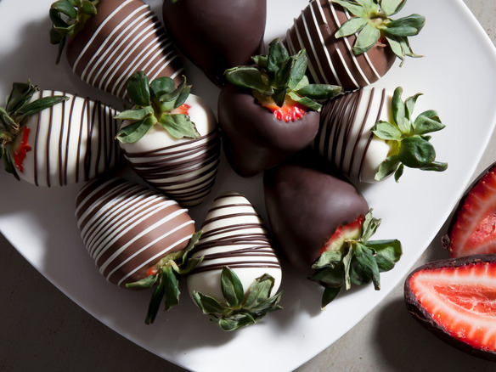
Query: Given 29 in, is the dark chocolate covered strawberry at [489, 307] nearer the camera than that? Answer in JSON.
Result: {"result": true}
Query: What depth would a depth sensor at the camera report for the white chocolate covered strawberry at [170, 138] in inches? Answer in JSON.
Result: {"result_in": 10.6}
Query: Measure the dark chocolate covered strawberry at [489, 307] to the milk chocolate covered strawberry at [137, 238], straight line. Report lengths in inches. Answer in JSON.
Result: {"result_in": 5.0}
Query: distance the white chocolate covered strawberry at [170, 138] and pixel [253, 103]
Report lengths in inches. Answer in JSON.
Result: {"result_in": 1.1}
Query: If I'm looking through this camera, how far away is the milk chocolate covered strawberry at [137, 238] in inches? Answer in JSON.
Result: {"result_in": 10.7}
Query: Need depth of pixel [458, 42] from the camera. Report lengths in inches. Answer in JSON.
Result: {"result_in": 11.9}
